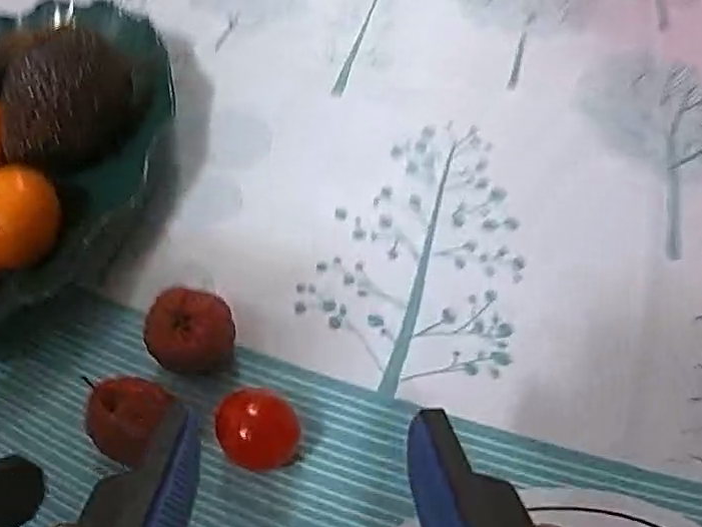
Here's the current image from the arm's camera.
### Tearing strips off a print of this image starting at its top, which of the wrinkled dark red fruit at pixel <186, 324> or the red tomato at pixel <258, 427> is torn away first?
the wrinkled dark red fruit

### Which half of the photo should I crop off to keep the wrinkled dark red fruit at pixel <186, 324>, right or left?
right

